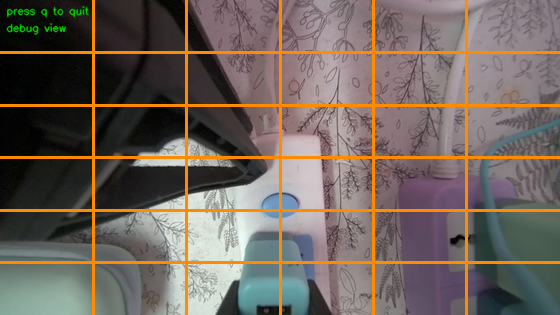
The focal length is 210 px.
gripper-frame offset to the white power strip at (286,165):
0.3 inches to the right, 1.5 inches up, 1.7 inches forward.
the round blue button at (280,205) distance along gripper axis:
1.3 inches.
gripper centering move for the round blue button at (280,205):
0.2 inches to the right, 0.9 inches up.
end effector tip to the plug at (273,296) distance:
0.9 inches.
